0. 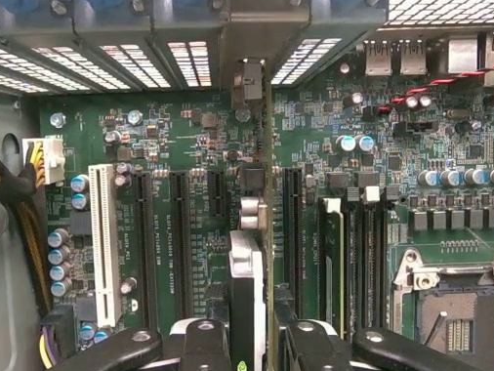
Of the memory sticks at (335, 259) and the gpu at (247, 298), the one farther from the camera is the memory sticks.
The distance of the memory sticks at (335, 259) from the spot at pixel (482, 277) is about 0.090 m.
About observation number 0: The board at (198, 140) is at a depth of 0.208 m.
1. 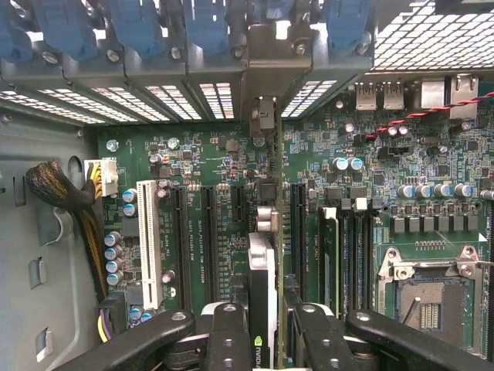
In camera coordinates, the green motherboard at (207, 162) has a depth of 0.209 m.
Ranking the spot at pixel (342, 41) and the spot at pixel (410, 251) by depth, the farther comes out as the spot at pixel (410, 251).
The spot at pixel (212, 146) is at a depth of 0.209 m.
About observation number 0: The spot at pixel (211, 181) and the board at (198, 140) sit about 0.023 m from each other.
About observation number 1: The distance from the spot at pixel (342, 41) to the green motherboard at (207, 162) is 0.132 m.
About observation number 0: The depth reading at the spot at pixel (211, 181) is 0.207 m.
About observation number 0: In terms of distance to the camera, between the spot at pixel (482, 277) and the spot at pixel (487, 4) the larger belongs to the spot at pixel (482, 277).
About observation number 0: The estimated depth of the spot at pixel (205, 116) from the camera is 0.206 m.
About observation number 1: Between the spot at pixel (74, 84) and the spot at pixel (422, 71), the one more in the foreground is the spot at pixel (74, 84).
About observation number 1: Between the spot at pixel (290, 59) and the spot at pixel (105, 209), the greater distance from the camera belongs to the spot at pixel (105, 209).
